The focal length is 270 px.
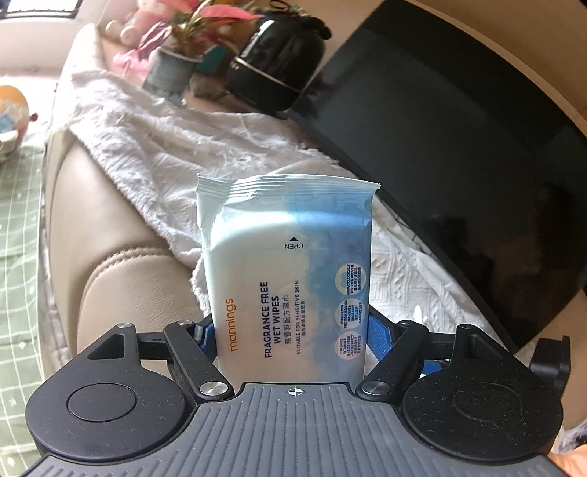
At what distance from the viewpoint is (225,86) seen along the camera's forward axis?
599 mm

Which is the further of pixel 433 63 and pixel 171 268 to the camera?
pixel 433 63

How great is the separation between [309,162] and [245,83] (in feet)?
1.027

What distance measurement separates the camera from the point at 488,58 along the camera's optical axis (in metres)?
0.346

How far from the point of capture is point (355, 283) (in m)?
0.110

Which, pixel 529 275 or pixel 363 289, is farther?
pixel 529 275

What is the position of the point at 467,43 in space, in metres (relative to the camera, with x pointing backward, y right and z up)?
(-0.361, 0.357, 0.413)

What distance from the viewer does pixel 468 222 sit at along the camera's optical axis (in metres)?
0.414

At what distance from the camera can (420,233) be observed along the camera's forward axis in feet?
1.552

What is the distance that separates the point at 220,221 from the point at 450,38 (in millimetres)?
611

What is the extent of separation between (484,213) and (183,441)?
1.675 ft

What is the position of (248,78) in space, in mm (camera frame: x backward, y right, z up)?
(-560, -110, 392)

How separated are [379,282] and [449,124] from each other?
32.7 cm

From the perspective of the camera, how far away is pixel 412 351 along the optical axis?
0.077 m

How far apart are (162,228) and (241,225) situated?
0.120 m

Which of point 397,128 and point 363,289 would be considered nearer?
point 363,289

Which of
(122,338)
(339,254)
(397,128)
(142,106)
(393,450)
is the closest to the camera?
(393,450)

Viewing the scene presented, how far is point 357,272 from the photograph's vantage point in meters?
0.110

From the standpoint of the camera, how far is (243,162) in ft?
1.332

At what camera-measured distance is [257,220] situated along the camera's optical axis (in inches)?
4.15

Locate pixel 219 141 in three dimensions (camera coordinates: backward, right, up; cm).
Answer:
(-41.9, -12.3, 16.8)

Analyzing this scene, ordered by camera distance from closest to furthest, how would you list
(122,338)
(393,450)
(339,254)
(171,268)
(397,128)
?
(393,450) → (122,338) → (339,254) → (171,268) → (397,128)

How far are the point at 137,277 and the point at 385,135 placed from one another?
482 mm
